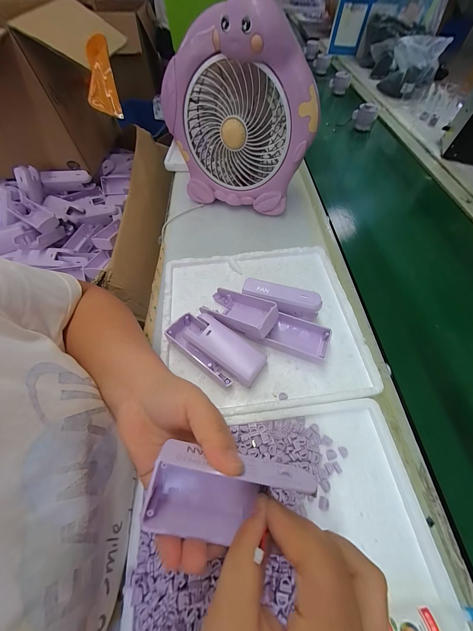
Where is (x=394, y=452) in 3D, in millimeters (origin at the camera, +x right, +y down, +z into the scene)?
(172, 147, 252)

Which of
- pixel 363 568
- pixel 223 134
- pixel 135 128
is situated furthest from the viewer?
pixel 135 128

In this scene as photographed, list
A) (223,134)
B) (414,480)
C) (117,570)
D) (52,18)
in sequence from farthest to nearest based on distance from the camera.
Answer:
(52,18), (223,134), (414,480), (117,570)

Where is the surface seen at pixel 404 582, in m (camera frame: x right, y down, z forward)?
(0.143, 0.226, 0.201)

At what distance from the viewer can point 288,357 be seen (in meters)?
0.313

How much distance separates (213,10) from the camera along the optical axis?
0.299 m

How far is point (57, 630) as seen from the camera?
0.456ft

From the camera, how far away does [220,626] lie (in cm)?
11.0

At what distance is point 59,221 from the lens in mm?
527

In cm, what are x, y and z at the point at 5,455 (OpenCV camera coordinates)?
(-14.1, 8.6, 15.3)

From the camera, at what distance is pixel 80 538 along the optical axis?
16.3 centimetres

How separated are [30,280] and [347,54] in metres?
1.667

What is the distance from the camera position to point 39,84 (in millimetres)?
441

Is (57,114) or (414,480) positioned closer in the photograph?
(414,480)

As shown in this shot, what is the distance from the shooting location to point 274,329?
1.080ft

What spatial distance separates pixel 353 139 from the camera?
0.744 meters

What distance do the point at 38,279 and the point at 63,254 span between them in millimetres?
291

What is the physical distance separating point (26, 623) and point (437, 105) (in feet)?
4.155

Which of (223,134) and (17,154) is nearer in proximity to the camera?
(223,134)

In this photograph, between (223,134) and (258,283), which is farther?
(223,134)

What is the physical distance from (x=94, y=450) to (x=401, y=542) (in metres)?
0.287

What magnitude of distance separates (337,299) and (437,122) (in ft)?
2.631

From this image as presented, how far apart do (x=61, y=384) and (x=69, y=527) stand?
0.095 m
